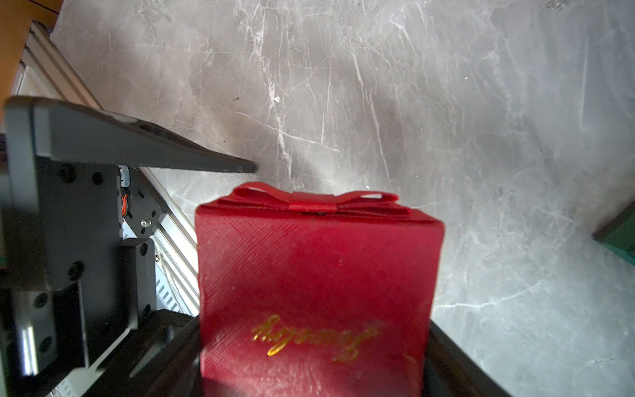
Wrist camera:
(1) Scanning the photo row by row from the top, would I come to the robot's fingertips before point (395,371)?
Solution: Yep.
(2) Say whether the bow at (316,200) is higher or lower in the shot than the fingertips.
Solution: Higher.
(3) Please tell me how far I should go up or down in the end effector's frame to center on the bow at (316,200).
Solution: 52 mm up.
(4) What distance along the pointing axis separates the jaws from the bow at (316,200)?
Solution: 5 mm.
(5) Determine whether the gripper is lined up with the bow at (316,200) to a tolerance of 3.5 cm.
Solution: nope
